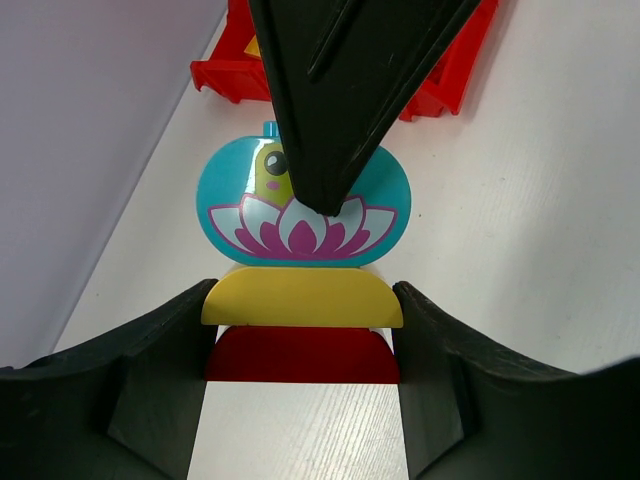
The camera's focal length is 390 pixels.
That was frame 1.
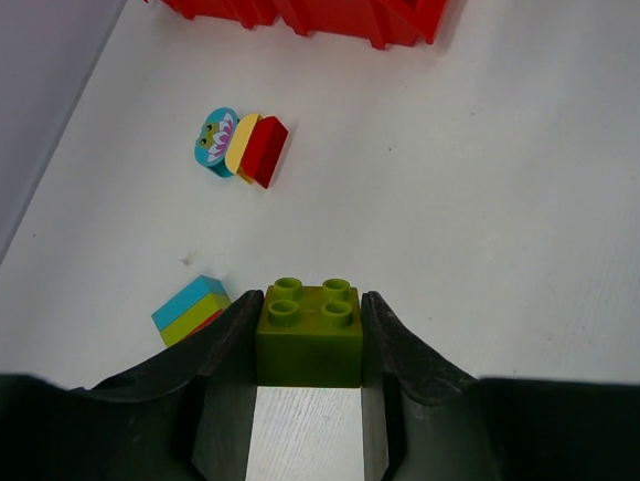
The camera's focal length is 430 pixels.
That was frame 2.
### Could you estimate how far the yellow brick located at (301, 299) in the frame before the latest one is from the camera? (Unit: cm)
11.7 cm

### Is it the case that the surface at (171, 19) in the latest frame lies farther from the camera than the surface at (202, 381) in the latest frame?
Yes

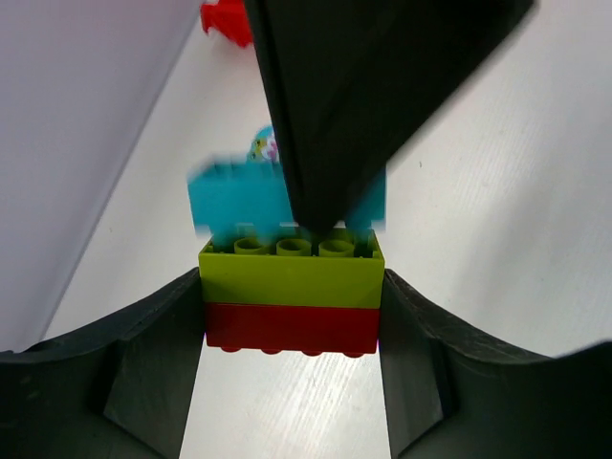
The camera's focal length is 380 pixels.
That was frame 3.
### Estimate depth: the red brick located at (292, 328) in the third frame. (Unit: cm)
13.4 cm

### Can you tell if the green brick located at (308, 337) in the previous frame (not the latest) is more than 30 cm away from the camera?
No

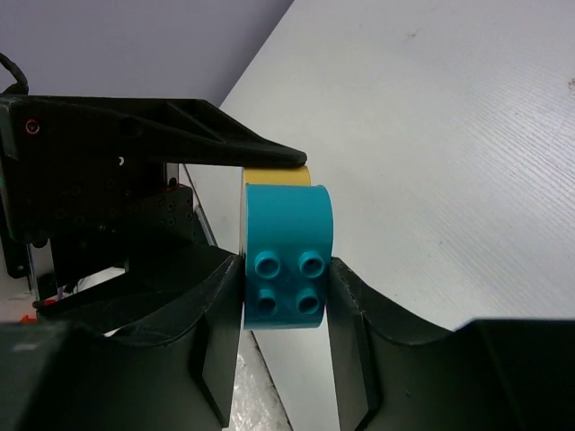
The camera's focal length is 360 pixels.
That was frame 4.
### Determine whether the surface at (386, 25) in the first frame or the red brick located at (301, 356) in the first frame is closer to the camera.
The surface at (386, 25) in the first frame

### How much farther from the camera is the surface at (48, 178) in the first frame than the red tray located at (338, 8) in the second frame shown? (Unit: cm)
10.7 cm

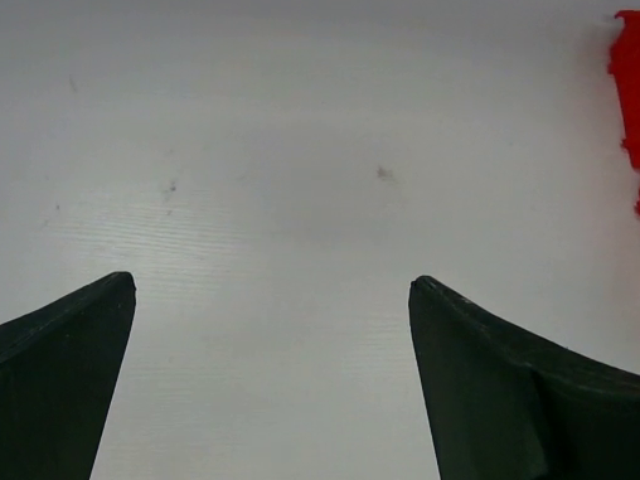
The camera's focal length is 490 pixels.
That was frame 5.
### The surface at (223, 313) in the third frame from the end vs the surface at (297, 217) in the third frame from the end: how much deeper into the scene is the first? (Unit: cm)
2.3 cm

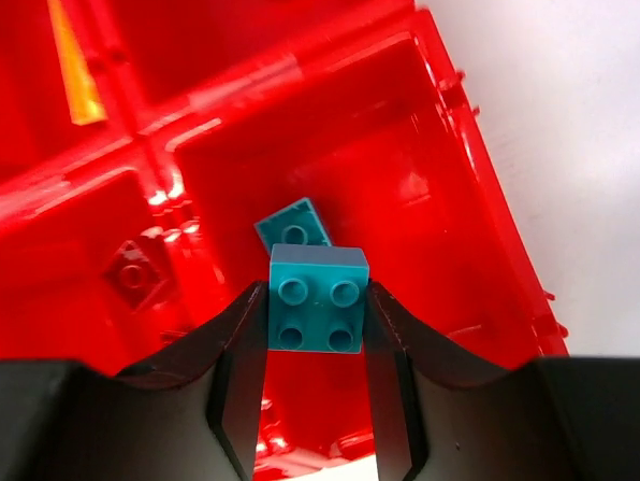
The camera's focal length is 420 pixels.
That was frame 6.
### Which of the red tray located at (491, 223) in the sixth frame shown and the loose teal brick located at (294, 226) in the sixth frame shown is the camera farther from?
The loose teal brick

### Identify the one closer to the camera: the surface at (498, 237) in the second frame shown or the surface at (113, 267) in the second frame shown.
The surface at (498, 237) in the second frame shown

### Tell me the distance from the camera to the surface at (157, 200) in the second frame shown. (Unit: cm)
47.3 cm

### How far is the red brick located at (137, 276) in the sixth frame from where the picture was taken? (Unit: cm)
23.6 cm

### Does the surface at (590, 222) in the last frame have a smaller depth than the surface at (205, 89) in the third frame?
Yes

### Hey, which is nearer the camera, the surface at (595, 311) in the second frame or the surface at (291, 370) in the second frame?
The surface at (291, 370) in the second frame

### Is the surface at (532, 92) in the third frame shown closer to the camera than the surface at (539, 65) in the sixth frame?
No

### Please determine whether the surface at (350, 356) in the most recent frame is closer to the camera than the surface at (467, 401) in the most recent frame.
No

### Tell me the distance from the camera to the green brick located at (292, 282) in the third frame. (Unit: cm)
12.7 cm

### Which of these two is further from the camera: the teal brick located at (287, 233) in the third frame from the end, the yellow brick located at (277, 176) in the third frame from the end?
The yellow brick

